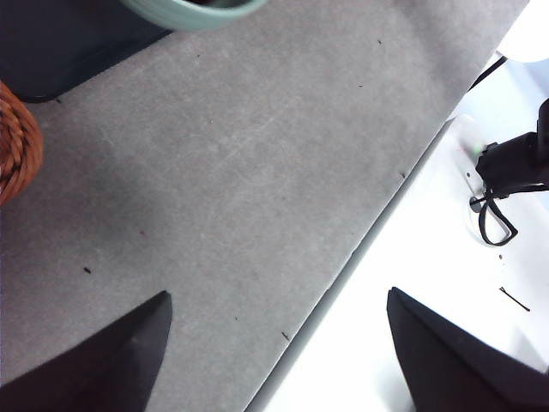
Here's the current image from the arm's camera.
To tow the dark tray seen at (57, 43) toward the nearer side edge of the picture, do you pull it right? no
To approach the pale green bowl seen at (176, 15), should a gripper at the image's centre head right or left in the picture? left
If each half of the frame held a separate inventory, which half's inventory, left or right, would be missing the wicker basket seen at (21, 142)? right
